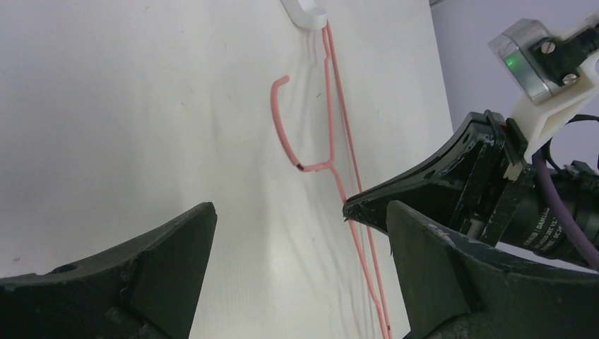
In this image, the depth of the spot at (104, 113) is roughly 18 centimetres.
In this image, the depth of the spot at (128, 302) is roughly 7 centimetres.
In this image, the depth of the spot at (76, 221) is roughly 16 centimetres.
